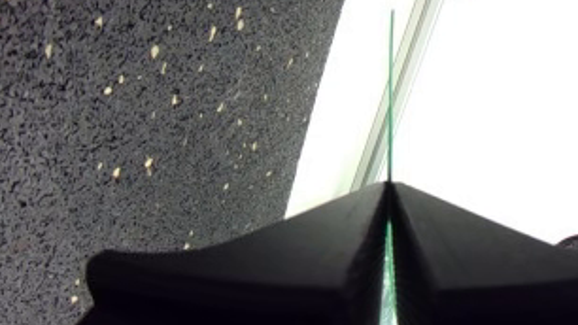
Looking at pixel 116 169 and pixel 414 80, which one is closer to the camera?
pixel 116 169

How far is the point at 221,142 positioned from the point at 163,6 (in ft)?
0.366

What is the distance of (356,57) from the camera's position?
475 mm

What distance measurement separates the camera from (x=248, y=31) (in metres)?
0.228

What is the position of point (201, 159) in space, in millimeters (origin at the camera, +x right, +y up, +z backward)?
(-52, 0, -250)

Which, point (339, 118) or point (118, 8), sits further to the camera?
point (339, 118)

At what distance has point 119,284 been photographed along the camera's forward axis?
0.148ft

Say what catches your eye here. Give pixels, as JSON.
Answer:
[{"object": "tie", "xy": [391, 63]}]

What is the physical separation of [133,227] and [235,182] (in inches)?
4.03

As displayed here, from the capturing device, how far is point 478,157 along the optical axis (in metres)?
0.709

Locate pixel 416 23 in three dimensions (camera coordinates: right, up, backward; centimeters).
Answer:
(20.0, 22.0, -63.5)

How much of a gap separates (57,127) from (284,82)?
0.185m

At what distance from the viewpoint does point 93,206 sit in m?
0.180

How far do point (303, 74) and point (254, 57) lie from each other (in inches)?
3.32

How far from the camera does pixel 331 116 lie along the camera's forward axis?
0.490 m

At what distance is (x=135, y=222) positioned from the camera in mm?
215

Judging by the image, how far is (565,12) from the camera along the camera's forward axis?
1.768 feet

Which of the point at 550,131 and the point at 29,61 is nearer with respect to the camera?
the point at 29,61
